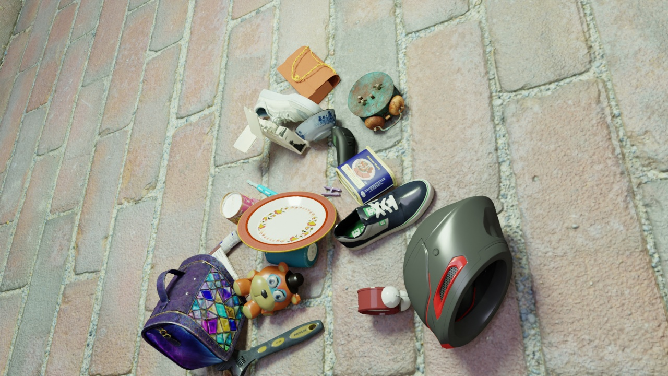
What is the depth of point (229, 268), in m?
1.200
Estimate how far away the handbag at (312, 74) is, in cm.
130.5
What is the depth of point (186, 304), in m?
1.008
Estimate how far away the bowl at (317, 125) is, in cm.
118.9
